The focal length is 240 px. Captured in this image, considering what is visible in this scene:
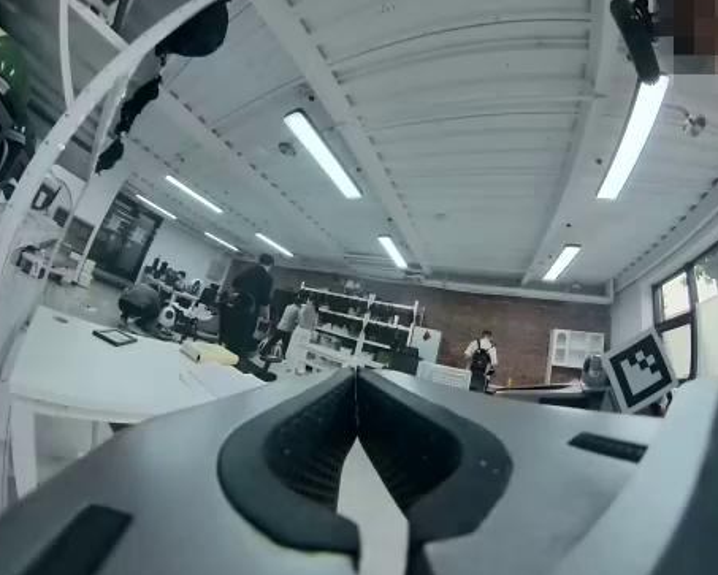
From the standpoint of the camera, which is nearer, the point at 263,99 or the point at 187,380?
the point at 187,380

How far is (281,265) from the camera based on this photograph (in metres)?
5.563

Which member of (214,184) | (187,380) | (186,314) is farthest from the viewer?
(214,184)

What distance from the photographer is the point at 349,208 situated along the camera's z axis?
3.569 meters

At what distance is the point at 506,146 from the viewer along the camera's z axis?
173.3cm

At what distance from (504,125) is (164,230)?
5.739 meters

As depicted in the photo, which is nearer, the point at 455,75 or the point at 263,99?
the point at 455,75

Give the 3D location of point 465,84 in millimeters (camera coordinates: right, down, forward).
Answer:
(805, -1468, 1304)

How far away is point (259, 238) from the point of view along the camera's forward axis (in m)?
4.926

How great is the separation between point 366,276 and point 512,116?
170.74 inches

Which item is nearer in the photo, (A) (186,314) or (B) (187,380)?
(B) (187,380)

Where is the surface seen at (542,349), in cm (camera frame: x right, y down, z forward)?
(337.4, 123.4, 382.5)

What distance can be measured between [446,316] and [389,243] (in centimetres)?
212.4

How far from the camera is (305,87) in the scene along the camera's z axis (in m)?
1.628

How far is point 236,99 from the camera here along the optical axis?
5.973 feet

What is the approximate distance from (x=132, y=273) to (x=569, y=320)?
8.512m

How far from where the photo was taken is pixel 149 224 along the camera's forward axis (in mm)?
3863

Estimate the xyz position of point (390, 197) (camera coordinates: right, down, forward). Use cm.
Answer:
(39.4, -110.0, 277.0)

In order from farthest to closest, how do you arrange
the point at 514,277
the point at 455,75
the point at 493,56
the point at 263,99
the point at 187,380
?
the point at 514,277 → the point at 263,99 → the point at 455,75 → the point at 493,56 → the point at 187,380

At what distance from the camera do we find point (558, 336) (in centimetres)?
372.0

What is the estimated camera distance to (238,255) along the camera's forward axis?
4847mm

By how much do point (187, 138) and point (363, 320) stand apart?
14.383ft

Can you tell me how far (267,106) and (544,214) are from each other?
342.0 centimetres
